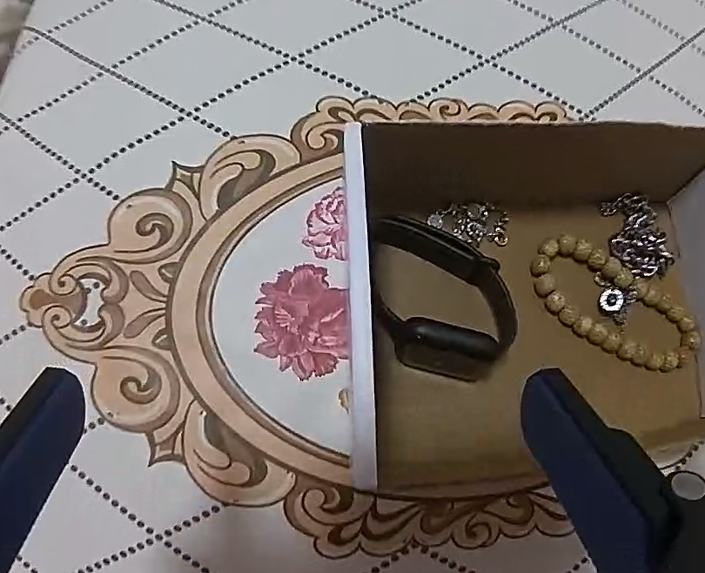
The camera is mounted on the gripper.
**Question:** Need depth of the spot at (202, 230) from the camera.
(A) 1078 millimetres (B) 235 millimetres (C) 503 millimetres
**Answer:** (B)

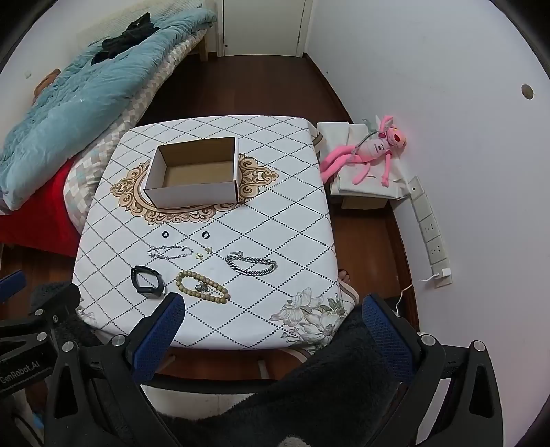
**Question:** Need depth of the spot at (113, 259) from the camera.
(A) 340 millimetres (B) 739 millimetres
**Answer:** (A)

